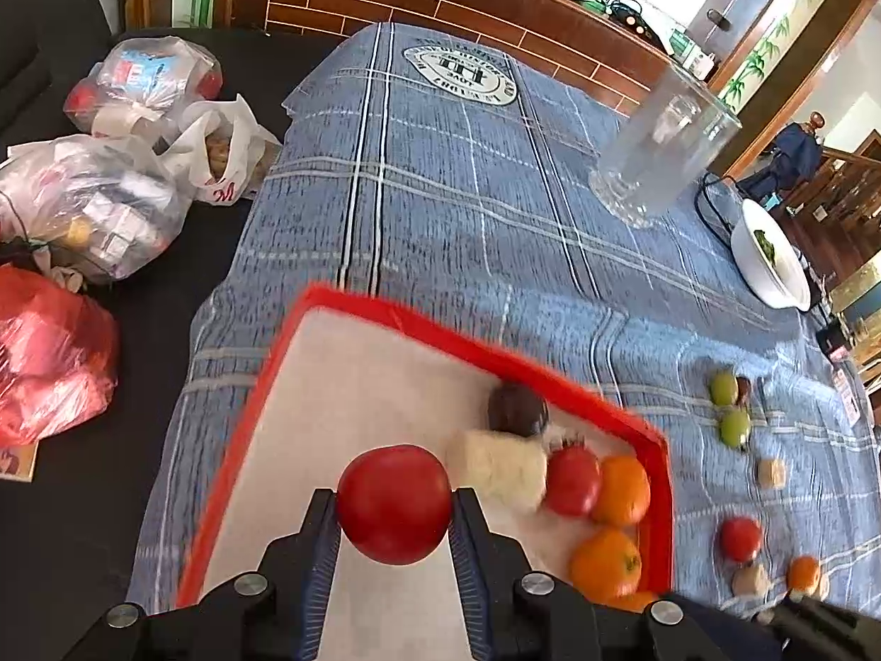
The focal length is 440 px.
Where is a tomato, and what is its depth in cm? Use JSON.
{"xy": [392, 497], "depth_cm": 10.6}
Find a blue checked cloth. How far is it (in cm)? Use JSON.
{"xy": [432, 200], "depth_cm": 26.0}
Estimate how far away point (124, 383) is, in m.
0.470
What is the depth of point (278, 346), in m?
0.152
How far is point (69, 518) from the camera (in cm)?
39.3
